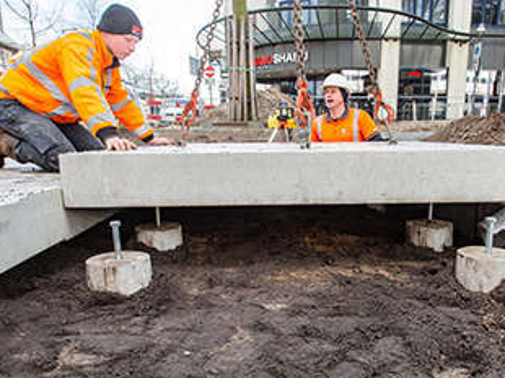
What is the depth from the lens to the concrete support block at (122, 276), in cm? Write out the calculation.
Opposite edges: (85, 273), (152, 273)
Physical size parallel to the image plane ≈ 39.6 cm
Size in the image = 152 − 85 = 67 px
Focal length ≈ 470 px
Distance = focal length × physical size ÷ size in the image = 470 × 39.6 ÷ 67 = 277.8 cm
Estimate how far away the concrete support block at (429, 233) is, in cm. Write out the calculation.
Opposite edges: (406, 235), (453, 235)
Physical size parallel to the image plane ≈ 36.3 cm
Size in the image = 453 − 406 = 47 px
Distance = focal length × physical size ÷ size in the image = 470 × 36.3 ÷ 47 = 363.0 cm
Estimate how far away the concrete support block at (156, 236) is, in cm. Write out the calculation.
Opposite edges: (136, 239), (182, 234)
Physical size parallel to the image plane ≈ 34.8 cm
Size in the image = √((182 − 136)² + (239 − 234)²) = 46 px
Distance = focal length × physical size ÷ size in the image = 470 × 34.8 ÷ 46 = 355.6 cm
